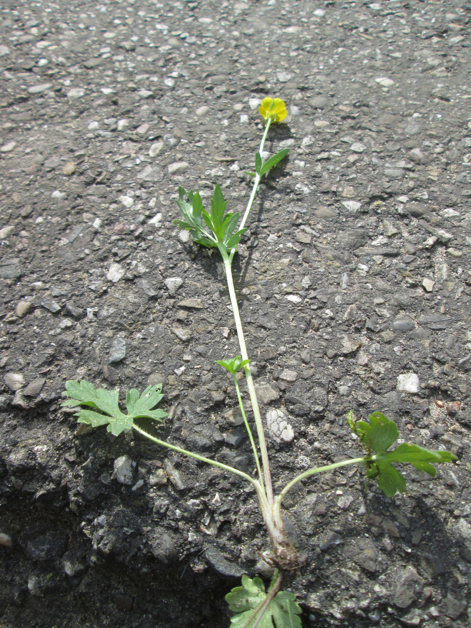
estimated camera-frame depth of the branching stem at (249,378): 24 centimeters
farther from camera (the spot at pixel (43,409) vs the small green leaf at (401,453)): the spot at pixel (43,409)
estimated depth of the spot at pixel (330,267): 28 centimeters
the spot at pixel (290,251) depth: 29 centimeters
